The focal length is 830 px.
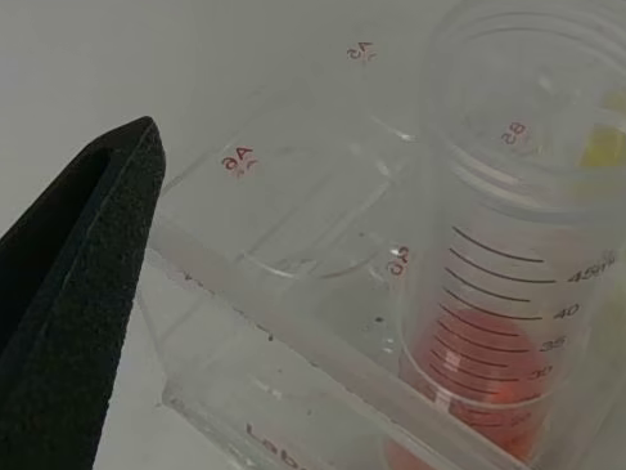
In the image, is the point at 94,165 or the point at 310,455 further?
the point at 310,455

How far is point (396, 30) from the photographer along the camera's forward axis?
11.15 inches

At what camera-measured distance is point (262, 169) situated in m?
0.248

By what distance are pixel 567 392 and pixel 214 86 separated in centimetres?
14.5

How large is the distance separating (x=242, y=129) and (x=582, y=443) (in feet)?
0.441

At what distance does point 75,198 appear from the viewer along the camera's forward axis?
0.105m

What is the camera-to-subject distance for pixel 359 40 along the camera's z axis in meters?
0.281

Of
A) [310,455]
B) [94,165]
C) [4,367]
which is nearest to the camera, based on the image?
[4,367]

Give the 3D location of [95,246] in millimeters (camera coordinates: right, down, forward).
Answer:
(-24, 1, 99)

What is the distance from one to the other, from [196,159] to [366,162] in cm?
5.1

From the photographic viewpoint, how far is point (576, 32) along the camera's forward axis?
175mm

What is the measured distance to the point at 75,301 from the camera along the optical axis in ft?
0.305

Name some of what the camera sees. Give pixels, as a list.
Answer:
- red tube (526, 229)

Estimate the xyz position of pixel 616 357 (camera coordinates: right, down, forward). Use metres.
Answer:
(0.078, 0.031, 0.207)

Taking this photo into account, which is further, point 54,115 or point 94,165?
point 54,115

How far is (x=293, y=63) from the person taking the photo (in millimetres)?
275

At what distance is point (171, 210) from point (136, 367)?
0.048 m

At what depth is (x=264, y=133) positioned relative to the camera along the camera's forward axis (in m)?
0.257
